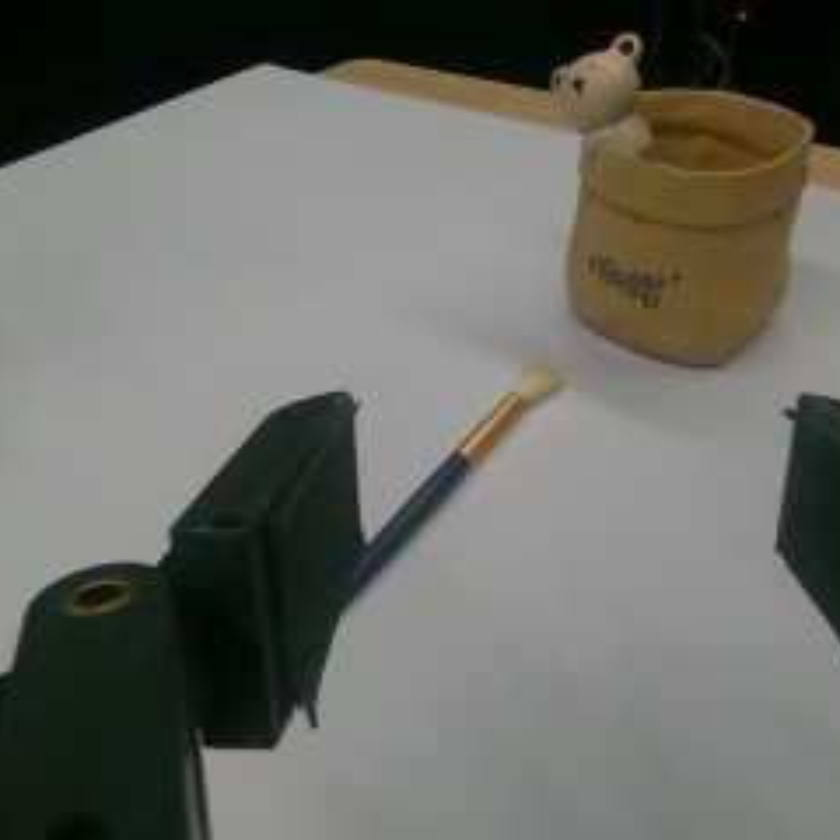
Vertical direction of the paintbrush from the tan cup in the frame: down
from the camera's view, the tan cup is, relative to the paintbrush, on the right.
